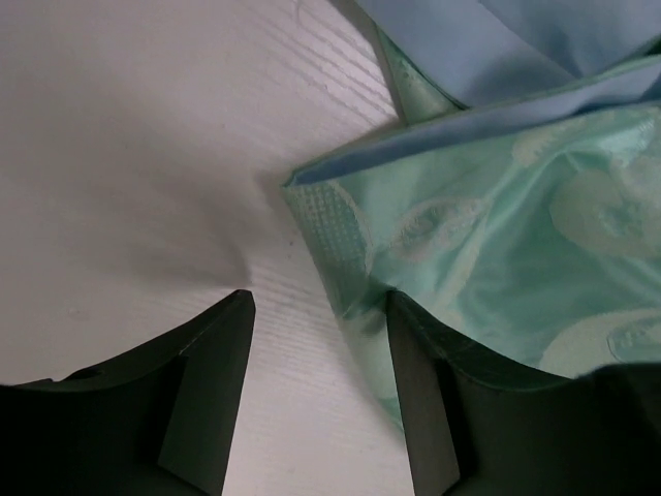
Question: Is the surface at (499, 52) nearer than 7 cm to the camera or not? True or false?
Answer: False

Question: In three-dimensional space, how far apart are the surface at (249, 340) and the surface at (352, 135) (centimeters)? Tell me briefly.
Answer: The distance from the surface at (249, 340) to the surface at (352, 135) is 8.1 cm.

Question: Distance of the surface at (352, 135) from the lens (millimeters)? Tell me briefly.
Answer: From the lens, the surface at (352, 135) is about 134 mm away.

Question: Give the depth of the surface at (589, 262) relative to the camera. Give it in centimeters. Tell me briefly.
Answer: The camera sees the surface at (589, 262) at a depth of 16.4 cm.

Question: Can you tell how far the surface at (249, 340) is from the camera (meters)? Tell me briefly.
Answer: The surface at (249, 340) sits 0.147 m from the camera.

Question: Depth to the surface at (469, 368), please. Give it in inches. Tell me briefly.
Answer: In this image, the depth of the surface at (469, 368) is roughly 3.0 in.

